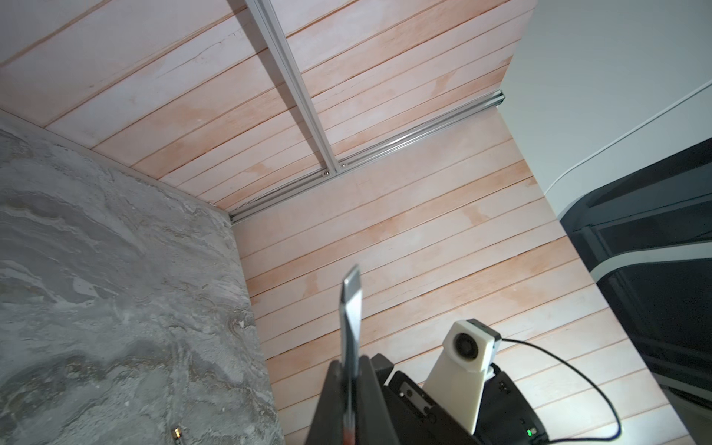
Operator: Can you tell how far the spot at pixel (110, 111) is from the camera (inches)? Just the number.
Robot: 16.3
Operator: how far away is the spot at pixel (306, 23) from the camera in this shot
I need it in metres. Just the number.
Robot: 0.421
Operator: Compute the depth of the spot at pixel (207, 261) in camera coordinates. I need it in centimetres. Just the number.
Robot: 61.9
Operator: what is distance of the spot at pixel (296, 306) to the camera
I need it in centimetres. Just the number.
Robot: 78.9
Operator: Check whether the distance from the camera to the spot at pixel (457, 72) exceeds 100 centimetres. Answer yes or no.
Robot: No.
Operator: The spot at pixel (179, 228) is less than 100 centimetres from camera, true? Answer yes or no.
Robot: Yes.
